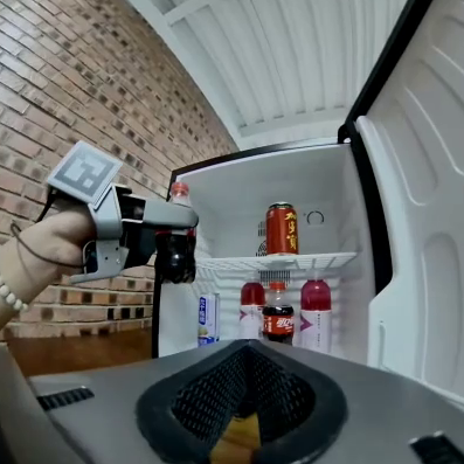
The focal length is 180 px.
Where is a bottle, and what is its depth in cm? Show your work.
Pixel: (278, 312)
Opposite edges: (263, 313), (293, 313)
Apparent size = 293 - 263 = 30 px
Actual size ≈ 5.5 cm
Distance from the camera = focal length · actual size / apparent size = 180 · 5.5 / 30 = 33.0 cm
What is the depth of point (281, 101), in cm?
145.0
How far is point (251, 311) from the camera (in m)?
0.405
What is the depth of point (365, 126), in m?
0.184
